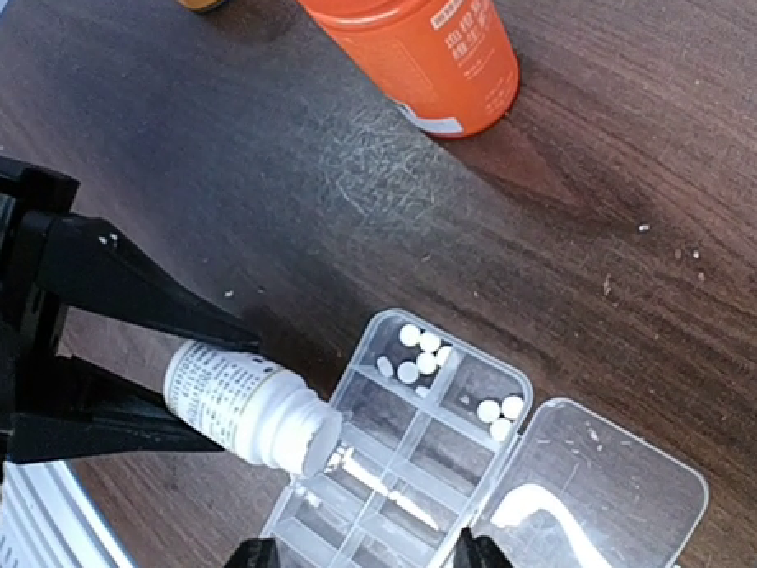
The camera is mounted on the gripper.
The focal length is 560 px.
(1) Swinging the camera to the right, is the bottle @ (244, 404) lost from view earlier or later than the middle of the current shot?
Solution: earlier
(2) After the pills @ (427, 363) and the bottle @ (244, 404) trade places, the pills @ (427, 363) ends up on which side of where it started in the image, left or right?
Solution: left
